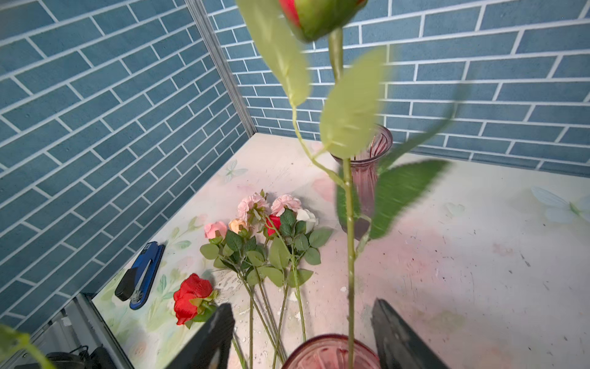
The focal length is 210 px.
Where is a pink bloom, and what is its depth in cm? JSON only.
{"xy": [285, 200], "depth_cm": 50.5}
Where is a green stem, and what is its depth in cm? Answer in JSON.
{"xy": [285, 285], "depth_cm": 42.6}
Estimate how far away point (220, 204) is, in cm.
64.5
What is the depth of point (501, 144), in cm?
48.5
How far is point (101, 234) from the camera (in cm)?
56.9
